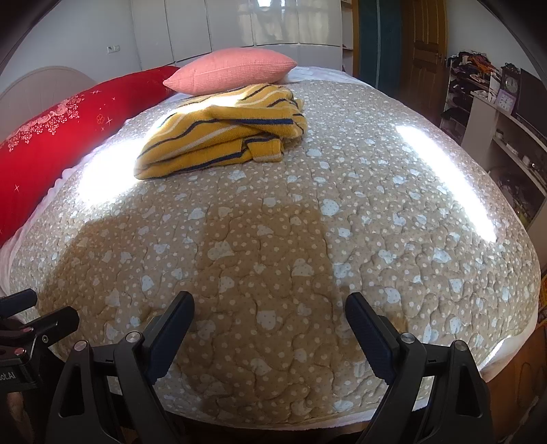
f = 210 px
If I'm looking through this camera, how far away is the spot at (x=165, y=274) in cm?
Answer:
Estimated at 13.6cm.
Which lies at the greater depth: the spot at (x=101, y=166) or the spot at (x=226, y=180)?
Answer:
The spot at (x=101, y=166).
Distance from the spot at (x=343, y=400) to the spot at (x=165, y=274) in cm?
Answer:
Approximately 14.2cm.
How far into the scene is the spot at (x=315, y=138), counting from the camera in cm?
Answer:
Approximately 25.2cm.
which one is more distant the spot at (x=159, y=281) or the spot at (x=171, y=147)
Answer:
I'd go with the spot at (x=171, y=147).
Guess how far the spot at (x=343, y=400) is from the lens. (Unit: cm)
Answer:
It's 8.5cm away.
Find the real distance, not the image one, between the spot at (x=101, y=166) and the spot at (x=226, y=180). (Unit: cm)
Answer:
They're about 31.4cm apart.
